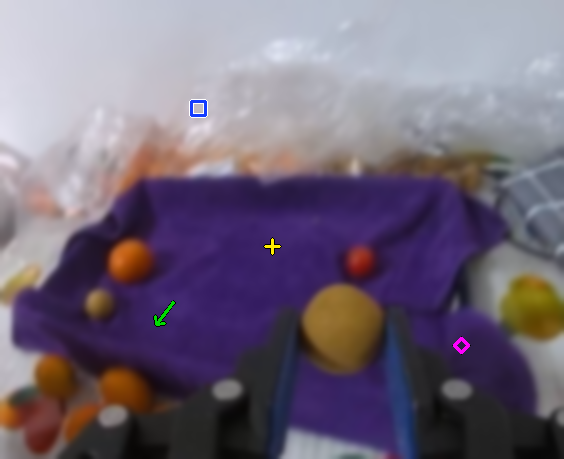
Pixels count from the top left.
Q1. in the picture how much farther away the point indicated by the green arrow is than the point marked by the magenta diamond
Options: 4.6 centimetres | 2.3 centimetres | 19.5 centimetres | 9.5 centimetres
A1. 9.5 centimetres

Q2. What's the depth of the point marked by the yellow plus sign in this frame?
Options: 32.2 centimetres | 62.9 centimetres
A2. 32.2 centimetres

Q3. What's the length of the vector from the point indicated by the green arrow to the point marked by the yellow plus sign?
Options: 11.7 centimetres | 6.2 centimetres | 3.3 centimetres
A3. 11.7 centimetres

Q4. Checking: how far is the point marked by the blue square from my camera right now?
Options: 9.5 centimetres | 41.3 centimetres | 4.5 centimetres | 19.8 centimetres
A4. 41.3 centimetres

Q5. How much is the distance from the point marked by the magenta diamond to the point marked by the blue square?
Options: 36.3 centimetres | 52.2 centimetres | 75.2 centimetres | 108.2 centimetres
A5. 36.3 centimetres

